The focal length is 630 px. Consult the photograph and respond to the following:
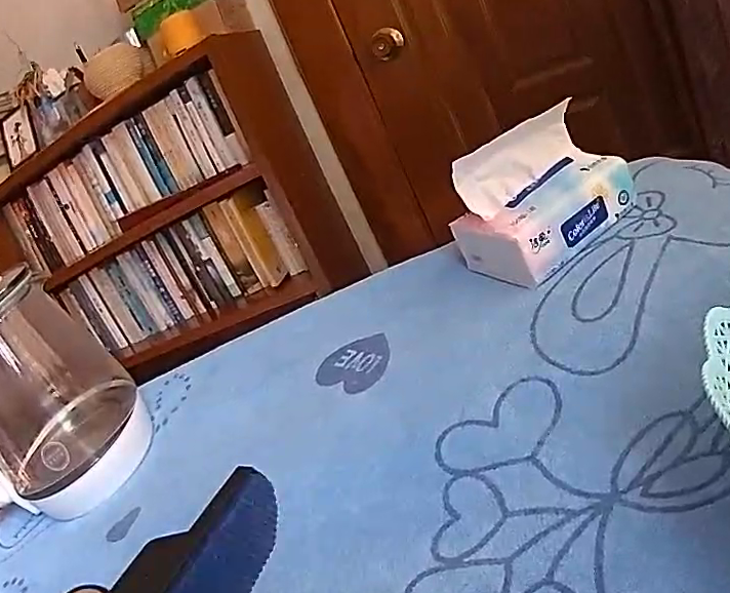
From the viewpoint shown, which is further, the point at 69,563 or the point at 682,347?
the point at 69,563

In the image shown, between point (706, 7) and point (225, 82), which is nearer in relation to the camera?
point (706, 7)

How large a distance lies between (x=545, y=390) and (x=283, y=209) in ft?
3.218

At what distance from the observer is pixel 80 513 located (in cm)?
46.6

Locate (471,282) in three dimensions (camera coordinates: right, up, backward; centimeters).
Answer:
(8.6, 1.1, -50.6)

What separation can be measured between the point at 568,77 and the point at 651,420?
3.699 ft

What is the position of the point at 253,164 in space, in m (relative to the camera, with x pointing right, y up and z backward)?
(-0.227, 0.257, -1.227)

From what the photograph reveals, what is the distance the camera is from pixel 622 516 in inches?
9.54

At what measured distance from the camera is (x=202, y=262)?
1.399 m

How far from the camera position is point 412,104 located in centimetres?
133.5

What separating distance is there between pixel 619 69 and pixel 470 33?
33.0 centimetres

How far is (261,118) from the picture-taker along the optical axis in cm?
124.9

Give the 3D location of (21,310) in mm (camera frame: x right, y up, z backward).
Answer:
(-288, -11, -467)

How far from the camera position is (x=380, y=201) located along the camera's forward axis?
1.443m

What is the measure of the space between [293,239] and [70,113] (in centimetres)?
61.2

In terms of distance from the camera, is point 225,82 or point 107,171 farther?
point 107,171

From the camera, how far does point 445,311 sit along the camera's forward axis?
482 mm

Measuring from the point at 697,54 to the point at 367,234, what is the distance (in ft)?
2.739

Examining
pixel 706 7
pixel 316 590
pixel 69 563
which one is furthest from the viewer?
pixel 706 7

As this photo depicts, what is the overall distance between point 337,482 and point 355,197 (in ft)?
3.740

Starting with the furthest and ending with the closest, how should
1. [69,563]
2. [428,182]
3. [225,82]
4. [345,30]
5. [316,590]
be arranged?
[428,182] → [345,30] → [225,82] → [69,563] → [316,590]

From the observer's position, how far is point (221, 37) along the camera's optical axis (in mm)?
1132

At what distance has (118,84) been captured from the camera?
3.946 feet
